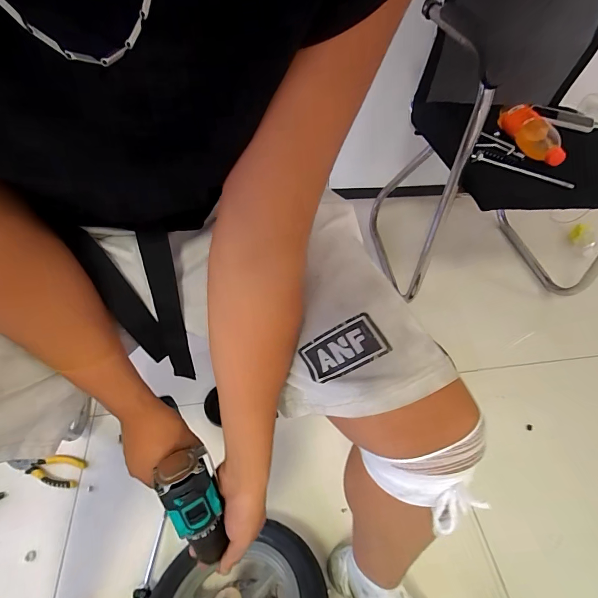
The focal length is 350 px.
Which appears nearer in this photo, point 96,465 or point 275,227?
point 275,227

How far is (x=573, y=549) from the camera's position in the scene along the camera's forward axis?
3.796 feet

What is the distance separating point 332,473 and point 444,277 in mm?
969

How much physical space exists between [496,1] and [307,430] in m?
1.287

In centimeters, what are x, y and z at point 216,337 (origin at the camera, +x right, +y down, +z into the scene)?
(-8.0, 3.8, 33.8)

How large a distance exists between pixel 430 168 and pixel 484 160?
23.96 inches

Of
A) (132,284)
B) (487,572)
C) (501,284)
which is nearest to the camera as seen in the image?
(132,284)

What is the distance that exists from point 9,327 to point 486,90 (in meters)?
0.767

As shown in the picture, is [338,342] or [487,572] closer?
[338,342]

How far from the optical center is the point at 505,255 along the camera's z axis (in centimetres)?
125.3

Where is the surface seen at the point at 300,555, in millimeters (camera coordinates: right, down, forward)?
(2, 437, 591)

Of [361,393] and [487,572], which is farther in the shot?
[487,572]

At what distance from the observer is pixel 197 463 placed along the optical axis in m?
0.393

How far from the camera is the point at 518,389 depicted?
127.6 centimetres

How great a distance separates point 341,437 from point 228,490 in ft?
1.375

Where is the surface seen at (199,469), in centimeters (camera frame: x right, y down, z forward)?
(-11.1, 19.0, 38.7)

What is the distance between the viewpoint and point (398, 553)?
0.425 m

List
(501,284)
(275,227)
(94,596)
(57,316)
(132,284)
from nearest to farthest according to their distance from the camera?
1. (275,227)
2. (57,316)
3. (132,284)
4. (94,596)
5. (501,284)

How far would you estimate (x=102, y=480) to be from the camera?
2.334 feet

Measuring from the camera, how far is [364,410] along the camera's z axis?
31.6 cm

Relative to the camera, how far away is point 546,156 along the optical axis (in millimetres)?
687

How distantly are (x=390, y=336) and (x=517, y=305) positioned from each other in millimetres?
1143

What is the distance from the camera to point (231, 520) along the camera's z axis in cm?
40.3
